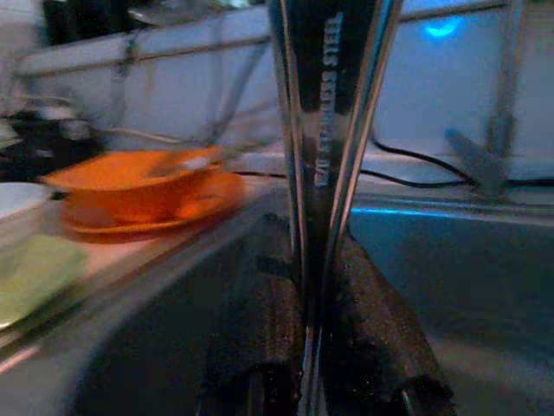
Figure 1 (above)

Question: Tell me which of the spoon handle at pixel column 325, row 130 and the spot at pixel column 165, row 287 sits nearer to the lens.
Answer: The spoon handle at pixel column 325, row 130

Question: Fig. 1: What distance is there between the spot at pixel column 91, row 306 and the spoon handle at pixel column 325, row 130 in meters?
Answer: 0.240 m

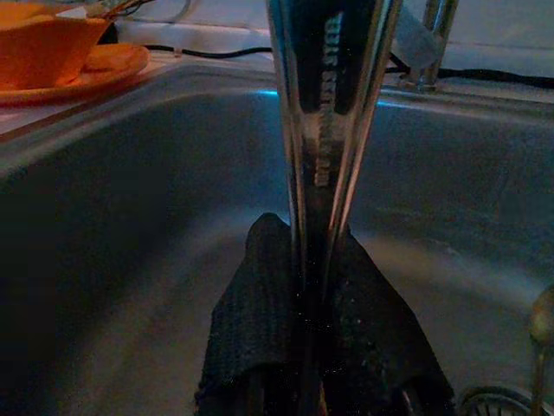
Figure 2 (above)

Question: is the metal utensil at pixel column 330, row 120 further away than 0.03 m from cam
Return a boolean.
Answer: True

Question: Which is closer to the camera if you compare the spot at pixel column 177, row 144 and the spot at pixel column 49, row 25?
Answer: The spot at pixel column 49, row 25

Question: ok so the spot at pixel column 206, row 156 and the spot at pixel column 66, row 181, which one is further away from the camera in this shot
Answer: The spot at pixel column 206, row 156

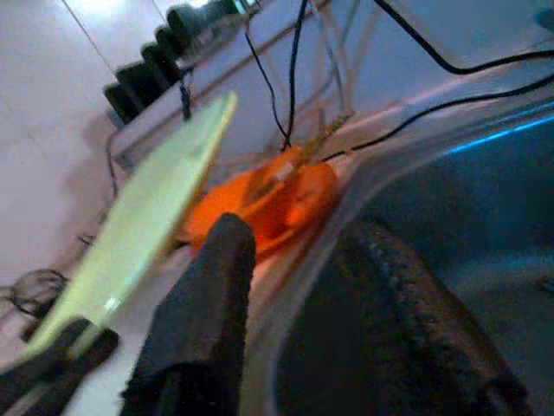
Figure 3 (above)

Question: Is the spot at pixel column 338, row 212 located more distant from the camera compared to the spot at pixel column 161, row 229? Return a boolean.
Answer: True

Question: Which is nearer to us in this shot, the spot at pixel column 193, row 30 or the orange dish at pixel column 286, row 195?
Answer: The orange dish at pixel column 286, row 195

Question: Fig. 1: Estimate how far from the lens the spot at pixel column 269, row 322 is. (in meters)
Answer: 0.059 m

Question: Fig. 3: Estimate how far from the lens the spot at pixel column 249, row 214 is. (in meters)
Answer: 0.350 m

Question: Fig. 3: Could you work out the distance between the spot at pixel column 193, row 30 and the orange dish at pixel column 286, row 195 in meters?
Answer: 0.410 m

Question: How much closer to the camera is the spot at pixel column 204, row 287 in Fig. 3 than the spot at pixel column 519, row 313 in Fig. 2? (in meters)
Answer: 0.258 m

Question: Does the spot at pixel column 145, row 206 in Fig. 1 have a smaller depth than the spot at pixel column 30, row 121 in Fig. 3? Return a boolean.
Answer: True

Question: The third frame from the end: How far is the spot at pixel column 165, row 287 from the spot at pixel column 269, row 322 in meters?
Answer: 0.233 m

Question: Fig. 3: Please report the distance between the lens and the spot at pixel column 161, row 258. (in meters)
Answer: 0.170 m

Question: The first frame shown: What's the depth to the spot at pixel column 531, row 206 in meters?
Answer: 0.333 m

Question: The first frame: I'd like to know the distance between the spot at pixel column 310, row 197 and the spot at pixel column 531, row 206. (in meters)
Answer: 0.356 m

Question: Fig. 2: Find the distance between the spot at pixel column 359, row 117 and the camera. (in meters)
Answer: 0.064 m

